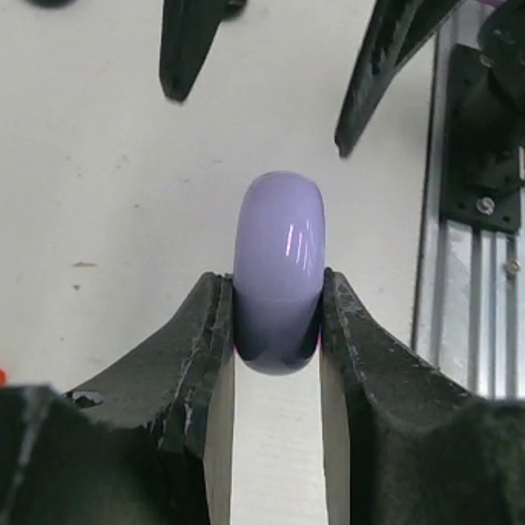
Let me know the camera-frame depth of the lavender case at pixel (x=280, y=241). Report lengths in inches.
~5.0 in
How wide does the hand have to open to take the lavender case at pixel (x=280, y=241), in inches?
~0.8 in
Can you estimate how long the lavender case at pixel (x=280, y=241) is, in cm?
~4.6 cm
